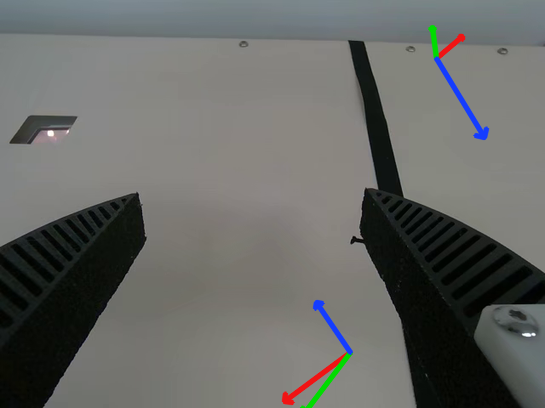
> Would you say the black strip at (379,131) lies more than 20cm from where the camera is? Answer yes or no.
yes
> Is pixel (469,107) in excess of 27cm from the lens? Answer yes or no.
yes
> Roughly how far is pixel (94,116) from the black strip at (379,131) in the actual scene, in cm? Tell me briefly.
The segment joining pixel (94,116) and the black strip at (379,131) has a length of 35.0cm.
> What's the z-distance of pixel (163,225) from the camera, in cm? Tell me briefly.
The depth of pixel (163,225) is 31.9cm.
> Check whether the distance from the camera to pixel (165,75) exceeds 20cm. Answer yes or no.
yes
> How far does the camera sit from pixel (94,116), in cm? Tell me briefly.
In this image, the depth of pixel (94,116) is roughly 41.3cm.
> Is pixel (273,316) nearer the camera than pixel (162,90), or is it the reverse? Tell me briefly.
Out of pixel (273,316) and pixel (162,90), closest to the camera is pixel (273,316).
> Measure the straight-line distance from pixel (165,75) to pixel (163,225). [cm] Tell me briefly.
Straight-line distance, pixel (165,75) to pixel (163,225): 25.4cm.
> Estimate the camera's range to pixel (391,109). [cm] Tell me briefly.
Relative to the camera, pixel (391,109) sits at a depth of 42.3cm.
